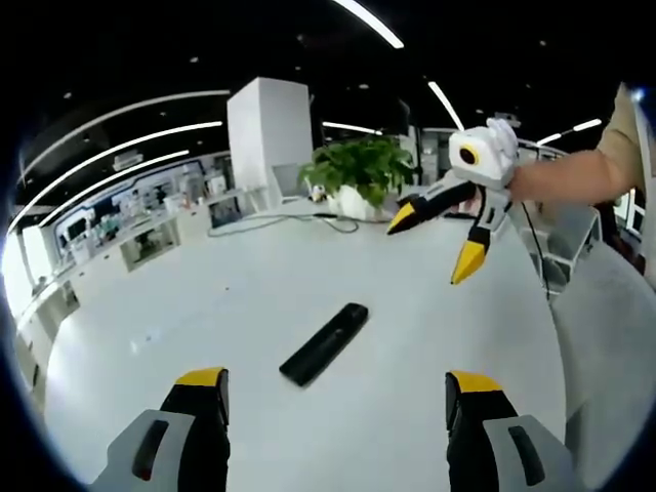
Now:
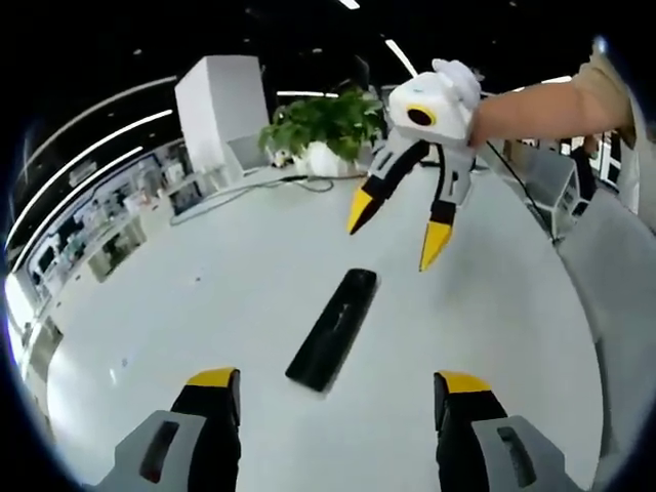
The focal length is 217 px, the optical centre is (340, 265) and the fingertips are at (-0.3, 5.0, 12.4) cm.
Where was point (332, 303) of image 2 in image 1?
[328, 326]
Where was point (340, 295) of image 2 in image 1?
[337, 321]
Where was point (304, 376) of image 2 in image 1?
[294, 372]
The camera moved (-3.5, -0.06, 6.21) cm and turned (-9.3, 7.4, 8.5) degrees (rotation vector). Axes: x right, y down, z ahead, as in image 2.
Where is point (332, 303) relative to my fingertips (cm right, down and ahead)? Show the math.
In image 1: (328, 326)
Lens distortion: small
Without the rotation = (328, 326) rotated by (9.3, -7.4, -8.5) degrees = (307, 293)
Shift in x = 307 - 332 = -25 px
Pixels from centre = 307 - 340 = -33 px
Depth = (focal length * move right - pixels from centre * move ahead) / shift = (217 * (-3.5) - (-33) * 6.21) / (-25) = (-759.5 - (-204.93)) / (-25) = -554.57 / (-25) = 22.2 cm
Right of the camera = (x - centre x) * depth / focal length = (332 - 340) * 22.2 / 217 = -0.8 cm
Down from the camera = (y - centre y) * depth / focal length = (303 - 265) * 22.2 / 217 = 3.9 cm
Offset = (right, down, depth) - fingertips = (-0.8, 3.9, 22.2) - (-0.3, 5.0, 12.4) = (-0.5, -1.1, 9.8) cm
Is that point where the fingertips would close? no
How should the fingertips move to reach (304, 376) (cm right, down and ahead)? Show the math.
In image 1: (294, 372)
Lens distortion: too large to triangulate
Depth by eye ≈ 16.1 cm
Right of the camera ≈ -2.9 cm
Down from the camera ≈ 9.2 cm
Offset = (right, down, depth) - fingertips = (-2.9, 9.2, 16.1) - (-0.3, 5.0, 12.4) = (-2.6, 4.2, 3.7) cm
Is that point where the fingertips would close? no
